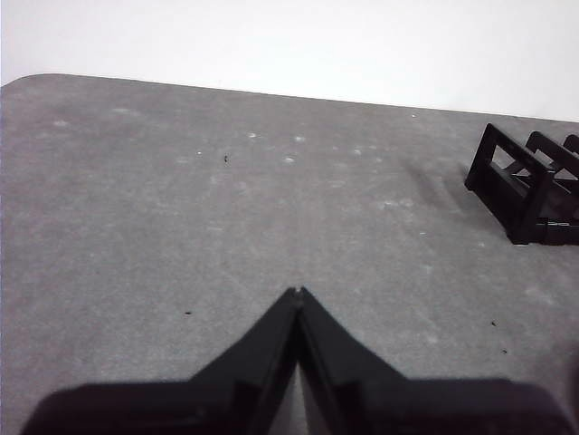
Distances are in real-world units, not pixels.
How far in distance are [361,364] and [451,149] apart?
0.556m

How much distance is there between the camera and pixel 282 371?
9.6 cm

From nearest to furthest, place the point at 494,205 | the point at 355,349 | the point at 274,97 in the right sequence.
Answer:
1. the point at 355,349
2. the point at 494,205
3. the point at 274,97

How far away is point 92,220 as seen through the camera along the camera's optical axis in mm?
351

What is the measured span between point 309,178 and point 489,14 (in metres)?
0.449

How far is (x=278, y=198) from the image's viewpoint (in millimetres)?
418

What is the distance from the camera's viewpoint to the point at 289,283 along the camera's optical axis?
12.29 inches

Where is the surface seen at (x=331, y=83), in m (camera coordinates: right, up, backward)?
(0.061, 0.231, -0.708)

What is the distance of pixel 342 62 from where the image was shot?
0.689m

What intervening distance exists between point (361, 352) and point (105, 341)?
0.212m

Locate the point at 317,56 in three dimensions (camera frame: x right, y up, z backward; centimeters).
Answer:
(3.6, 26.7, -68.2)

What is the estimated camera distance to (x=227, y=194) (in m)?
0.412

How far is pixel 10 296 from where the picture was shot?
0.271 metres

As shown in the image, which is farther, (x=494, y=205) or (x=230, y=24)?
(x=230, y=24)

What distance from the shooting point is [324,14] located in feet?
2.123

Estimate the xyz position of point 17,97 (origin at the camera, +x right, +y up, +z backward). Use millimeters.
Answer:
(-386, 167, -571)

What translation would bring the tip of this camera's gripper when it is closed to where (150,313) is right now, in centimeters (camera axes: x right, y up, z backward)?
(-9.7, -3.3, -15.0)

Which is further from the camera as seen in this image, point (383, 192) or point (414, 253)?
point (383, 192)

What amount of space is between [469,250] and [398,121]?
337mm

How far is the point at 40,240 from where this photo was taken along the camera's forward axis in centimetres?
32.2

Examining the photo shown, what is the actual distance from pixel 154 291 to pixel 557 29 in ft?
2.434

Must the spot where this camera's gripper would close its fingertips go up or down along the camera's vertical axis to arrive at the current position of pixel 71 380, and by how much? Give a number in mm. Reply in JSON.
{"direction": "down", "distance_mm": 59}

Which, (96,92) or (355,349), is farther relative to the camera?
(96,92)

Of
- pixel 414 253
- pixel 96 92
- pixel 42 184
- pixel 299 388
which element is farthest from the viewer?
pixel 96 92

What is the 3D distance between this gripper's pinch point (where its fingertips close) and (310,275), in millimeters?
200

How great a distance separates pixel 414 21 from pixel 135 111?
17.80 inches

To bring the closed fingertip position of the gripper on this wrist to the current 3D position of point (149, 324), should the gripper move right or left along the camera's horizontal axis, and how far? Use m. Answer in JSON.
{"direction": "left", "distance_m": 0.095}
